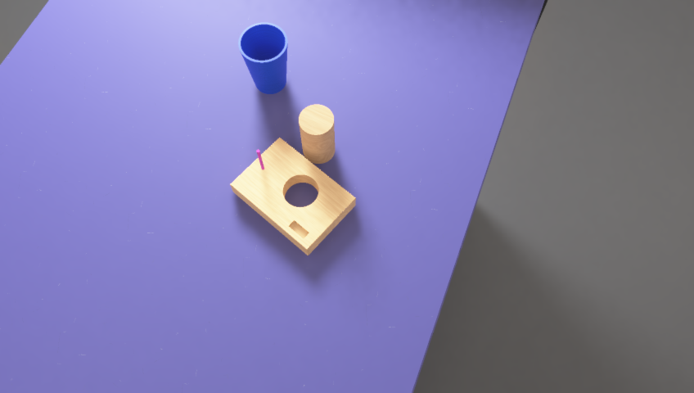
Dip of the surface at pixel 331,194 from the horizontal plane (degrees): 0 degrees
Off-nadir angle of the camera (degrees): 24 degrees
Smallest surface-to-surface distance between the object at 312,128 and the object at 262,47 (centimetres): 8 cm
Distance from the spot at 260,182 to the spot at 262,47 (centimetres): 20 cm
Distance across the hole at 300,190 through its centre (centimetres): 5 cm
